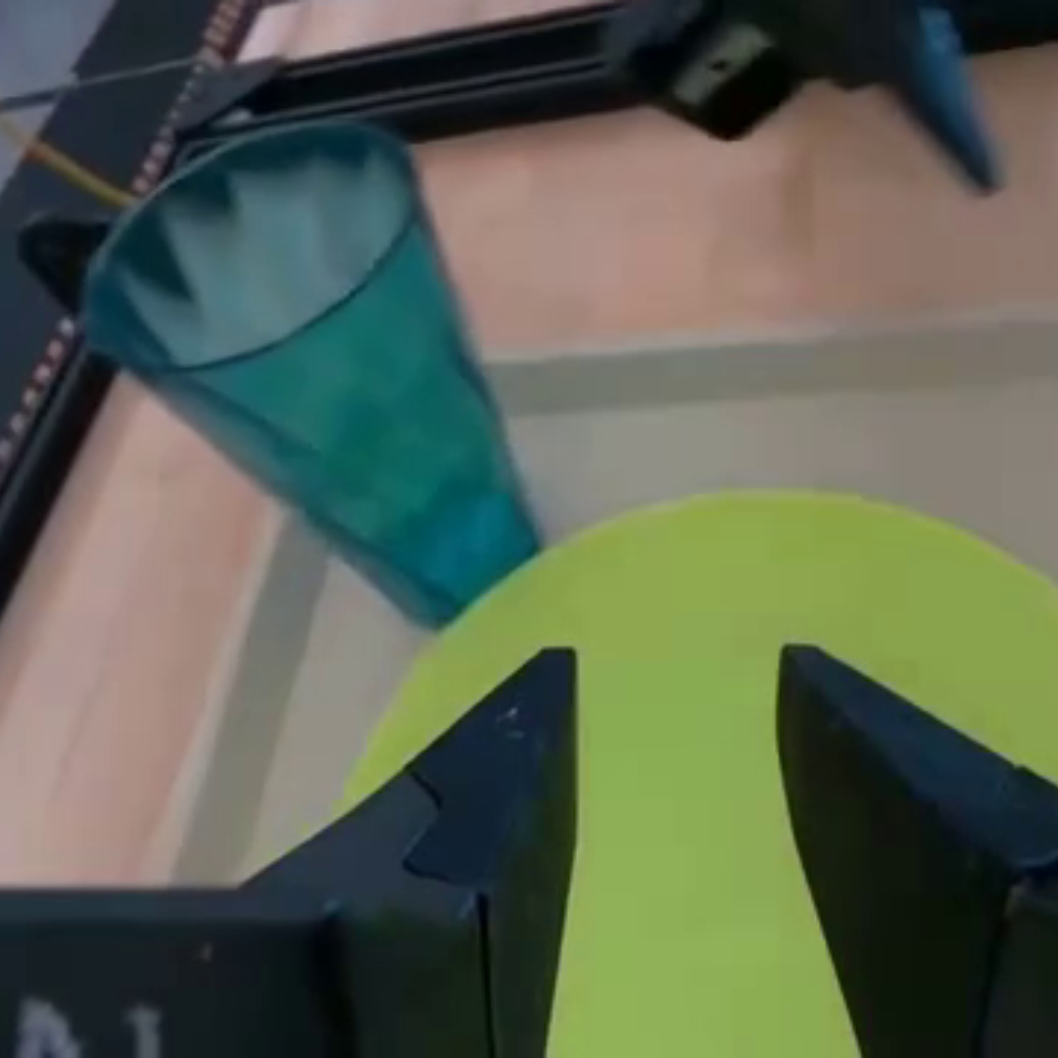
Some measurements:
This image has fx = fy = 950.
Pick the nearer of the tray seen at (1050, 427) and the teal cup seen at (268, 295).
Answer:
the teal cup
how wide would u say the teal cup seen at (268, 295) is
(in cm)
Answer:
7.7 cm
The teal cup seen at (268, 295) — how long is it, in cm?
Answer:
12.8 cm
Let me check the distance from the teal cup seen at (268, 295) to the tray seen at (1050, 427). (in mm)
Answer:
258 mm
